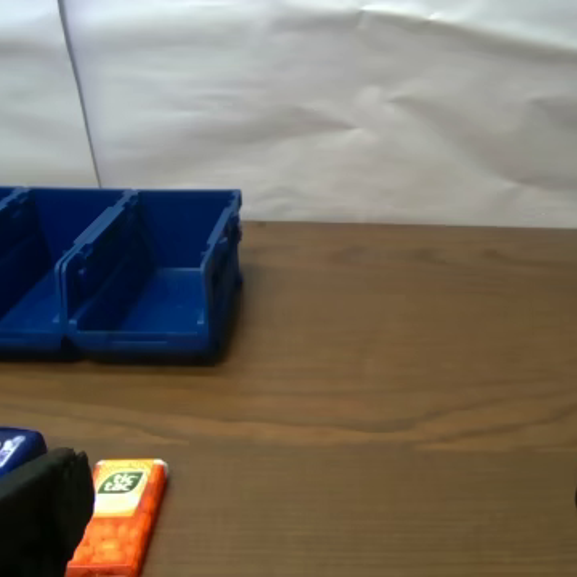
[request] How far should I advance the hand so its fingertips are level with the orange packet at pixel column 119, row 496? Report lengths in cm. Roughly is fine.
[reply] 11cm
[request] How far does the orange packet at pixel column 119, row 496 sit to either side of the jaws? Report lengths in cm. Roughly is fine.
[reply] Left 11cm
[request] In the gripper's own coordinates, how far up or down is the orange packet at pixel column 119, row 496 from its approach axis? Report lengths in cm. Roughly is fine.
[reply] Down 14cm
